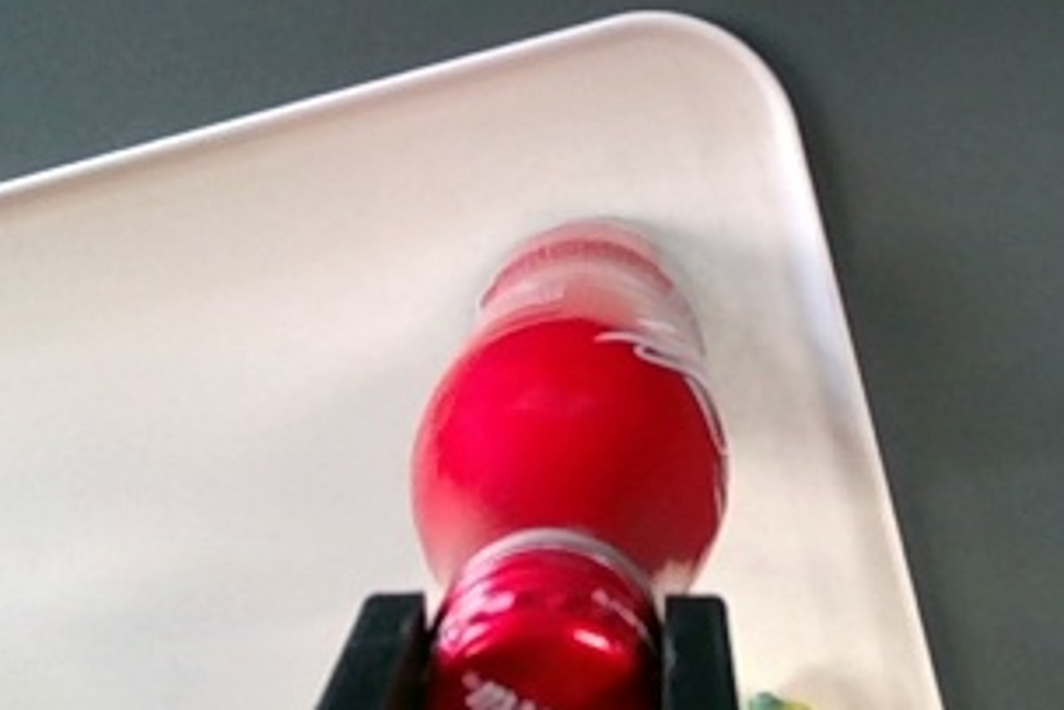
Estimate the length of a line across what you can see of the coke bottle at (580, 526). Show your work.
Real size ≈ 4.1 cm
Endpoints: (418, 526), (715, 526)
Apparent size = 715 − 418 = 297 px
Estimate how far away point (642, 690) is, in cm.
13.6
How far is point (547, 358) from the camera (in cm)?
19.0
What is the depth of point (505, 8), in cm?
32.3
